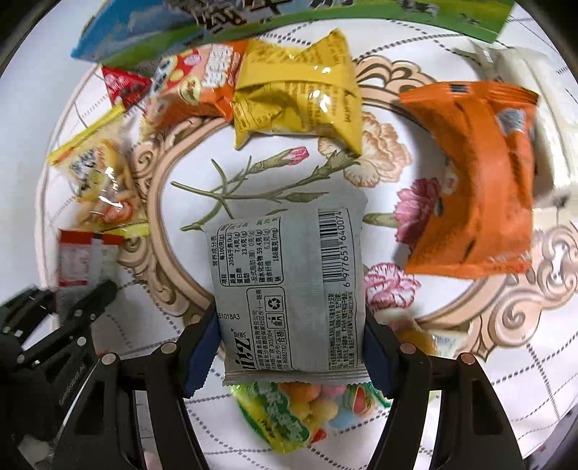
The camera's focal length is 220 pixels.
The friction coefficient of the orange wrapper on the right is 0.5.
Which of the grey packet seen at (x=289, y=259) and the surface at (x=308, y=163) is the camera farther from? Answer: surface at (x=308, y=163)
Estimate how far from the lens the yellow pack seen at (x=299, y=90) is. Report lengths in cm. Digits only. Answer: 9.3
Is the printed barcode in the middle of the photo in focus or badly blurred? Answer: The barcode is reasonably in focus, with its bars clearly distinguishable.
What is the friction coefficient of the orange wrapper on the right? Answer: It is 0.5.
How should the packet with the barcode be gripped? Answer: Gently, by its opposite sides, without crushing it.
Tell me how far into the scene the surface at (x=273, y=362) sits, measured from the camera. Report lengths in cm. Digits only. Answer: 9.6
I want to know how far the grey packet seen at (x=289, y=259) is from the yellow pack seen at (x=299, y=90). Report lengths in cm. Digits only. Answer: 8.5
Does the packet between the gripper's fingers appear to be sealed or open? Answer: The packet appears to be sealed.
